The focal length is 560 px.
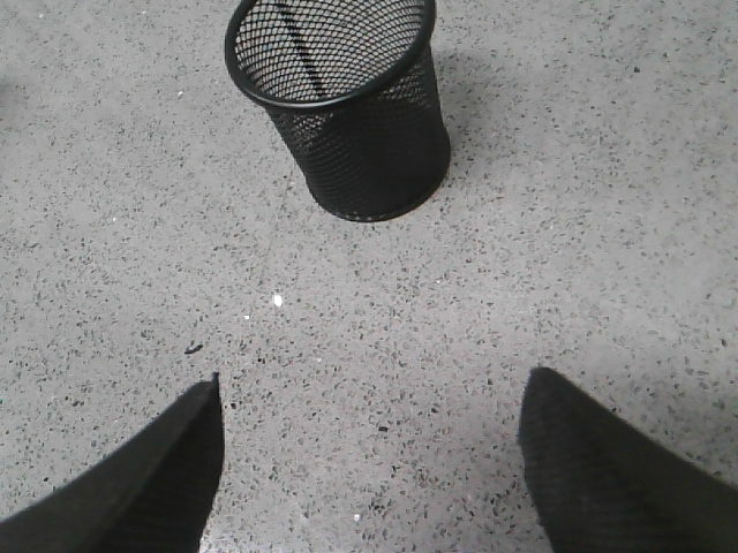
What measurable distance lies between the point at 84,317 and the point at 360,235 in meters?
0.157

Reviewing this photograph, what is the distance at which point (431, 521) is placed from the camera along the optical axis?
230mm

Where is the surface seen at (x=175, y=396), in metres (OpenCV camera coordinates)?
(-0.097, 0.065, 0.278)

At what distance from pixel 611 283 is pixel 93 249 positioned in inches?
11.00

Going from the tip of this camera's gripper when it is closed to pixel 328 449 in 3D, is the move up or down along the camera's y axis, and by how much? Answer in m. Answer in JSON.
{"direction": "down", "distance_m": 0.050}

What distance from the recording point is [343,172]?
0.259m

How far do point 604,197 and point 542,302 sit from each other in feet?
0.204

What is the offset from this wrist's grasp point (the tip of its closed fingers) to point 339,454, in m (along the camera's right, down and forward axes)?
(-0.016, 0.052, 0.132)

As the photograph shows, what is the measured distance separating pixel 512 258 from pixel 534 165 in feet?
0.178

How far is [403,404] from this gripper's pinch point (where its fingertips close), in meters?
0.139

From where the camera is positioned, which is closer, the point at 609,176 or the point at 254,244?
the point at 609,176

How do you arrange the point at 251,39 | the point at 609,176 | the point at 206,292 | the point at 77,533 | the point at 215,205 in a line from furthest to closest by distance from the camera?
the point at 215,205
the point at 206,292
the point at 609,176
the point at 251,39
the point at 77,533

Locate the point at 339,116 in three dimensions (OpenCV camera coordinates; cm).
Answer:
(-1.3, -5.8, 22.1)

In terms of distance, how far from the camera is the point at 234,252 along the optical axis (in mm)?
307

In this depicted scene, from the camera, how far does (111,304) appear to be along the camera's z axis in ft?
1.016

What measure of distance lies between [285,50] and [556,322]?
180mm

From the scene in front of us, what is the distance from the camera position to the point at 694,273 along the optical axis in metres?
0.249

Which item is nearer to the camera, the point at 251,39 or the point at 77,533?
the point at 77,533

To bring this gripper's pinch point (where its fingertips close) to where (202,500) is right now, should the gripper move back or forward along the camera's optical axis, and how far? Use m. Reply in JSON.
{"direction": "back", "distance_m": 0.019}

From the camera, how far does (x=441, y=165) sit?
0.959 feet

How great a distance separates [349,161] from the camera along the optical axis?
9.92 inches

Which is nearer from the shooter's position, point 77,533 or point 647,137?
point 77,533

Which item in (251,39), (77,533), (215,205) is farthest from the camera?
(215,205)

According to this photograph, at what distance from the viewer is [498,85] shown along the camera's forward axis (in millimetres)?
317

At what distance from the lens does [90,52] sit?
409mm

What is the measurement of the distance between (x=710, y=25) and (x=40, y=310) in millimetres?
396

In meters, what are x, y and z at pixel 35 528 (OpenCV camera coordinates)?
(-0.040, 0.031, 0.068)
